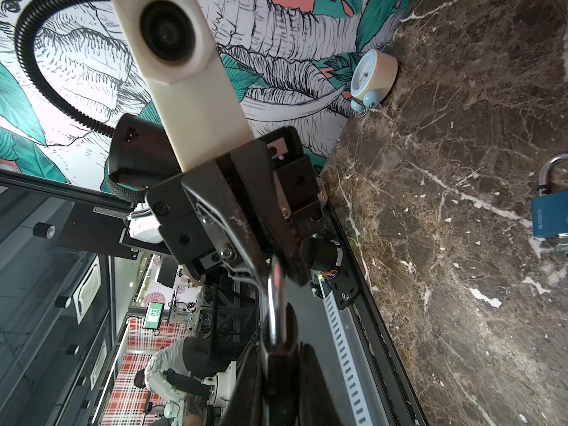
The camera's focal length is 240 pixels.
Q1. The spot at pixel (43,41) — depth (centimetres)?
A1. About 48.3 cm.

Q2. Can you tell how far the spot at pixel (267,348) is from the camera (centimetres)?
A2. Maybe 7.4 cm.

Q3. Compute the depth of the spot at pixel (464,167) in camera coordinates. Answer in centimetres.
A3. Its depth is about 31.0 cm.

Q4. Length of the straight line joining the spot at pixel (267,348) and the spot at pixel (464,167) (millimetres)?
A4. Approximately 345 mm.

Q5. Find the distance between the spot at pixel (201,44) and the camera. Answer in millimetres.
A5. Close to 107 mm.

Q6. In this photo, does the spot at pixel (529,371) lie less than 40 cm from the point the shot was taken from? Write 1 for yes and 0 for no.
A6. 1

